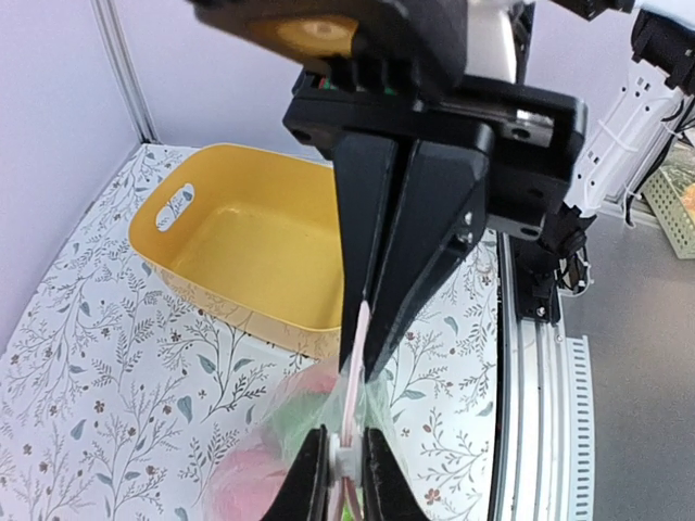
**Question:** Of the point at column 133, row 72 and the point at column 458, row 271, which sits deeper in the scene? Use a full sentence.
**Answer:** Comparing the point at column 133, row 72 with the point at column 458, row 271, the object at greater depth is the point at column 133, row 72.

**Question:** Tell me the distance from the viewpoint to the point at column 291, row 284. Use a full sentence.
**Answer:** Looking through the camera, the point at column 291, row 284 is about 48.7 cm away.

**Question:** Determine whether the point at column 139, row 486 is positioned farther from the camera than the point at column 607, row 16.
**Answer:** No

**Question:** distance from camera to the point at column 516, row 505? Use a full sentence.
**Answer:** Looking through the camera, the point at column 516, row 505 is about 32.1 cm away.

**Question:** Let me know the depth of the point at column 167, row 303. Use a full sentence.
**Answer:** From where the picture was taken, the point at column 167, row 303 is about 46.7 cm away.

